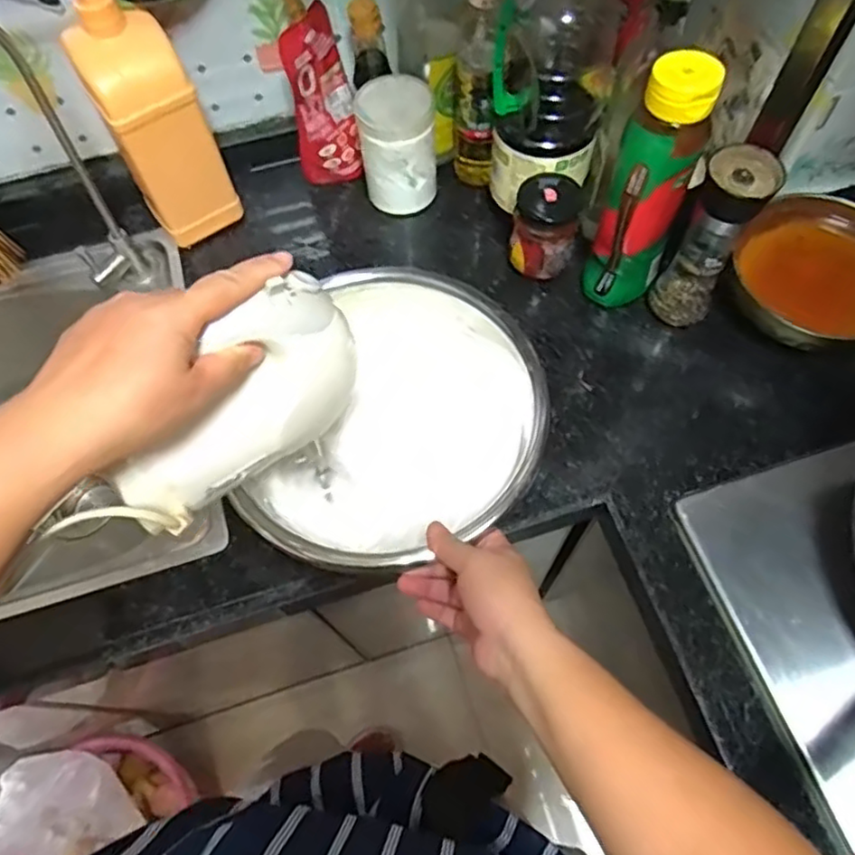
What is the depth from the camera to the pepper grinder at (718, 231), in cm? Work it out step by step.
Edge pixels: (761, 147), (659, 320)
Real size across the view ≈ 18.9 cm
Apparent size = √((761 - 659)² + (320 - 147)²) = 201 px
Focal length ≈ 640 px
Depth = focal length · real size / apparent size = 640 · 18.9 / 201 = 60.2 cm
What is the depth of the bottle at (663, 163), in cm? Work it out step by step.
Edge pixels: (697, 48), (598, 305)
Real size across the view ≈ 25.2 cm
Apparent size = √((697 - 598)² + (305 - 48)²) = 275 px
Depth = focal length · real size / apparent size = 640 · 25.2 / 275 = 58.6 cm
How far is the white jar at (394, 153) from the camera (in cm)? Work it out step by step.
Edge pixels: (386, 75), (411, 215)
Real size across the view ≈ 15.9 cm
Apparent size = √((411 - 386)² + (215 - 75)²) = 142 px
Depth = focal length · real size / apparent size = 640 · 15.9 / 142 = 71.7 cm
